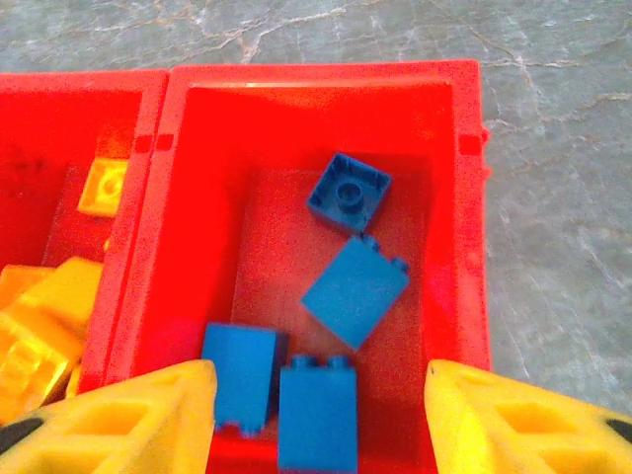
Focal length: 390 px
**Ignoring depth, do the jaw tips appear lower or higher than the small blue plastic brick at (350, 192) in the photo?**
lower

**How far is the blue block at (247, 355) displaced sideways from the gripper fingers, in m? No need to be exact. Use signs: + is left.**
+0.03

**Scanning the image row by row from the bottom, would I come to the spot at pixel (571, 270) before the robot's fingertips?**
no

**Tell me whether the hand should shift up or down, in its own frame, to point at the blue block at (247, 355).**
down

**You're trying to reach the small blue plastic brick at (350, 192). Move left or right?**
right

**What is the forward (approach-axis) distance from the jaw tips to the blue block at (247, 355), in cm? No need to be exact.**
6

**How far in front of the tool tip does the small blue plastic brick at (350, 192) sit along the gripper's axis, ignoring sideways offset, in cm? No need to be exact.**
11

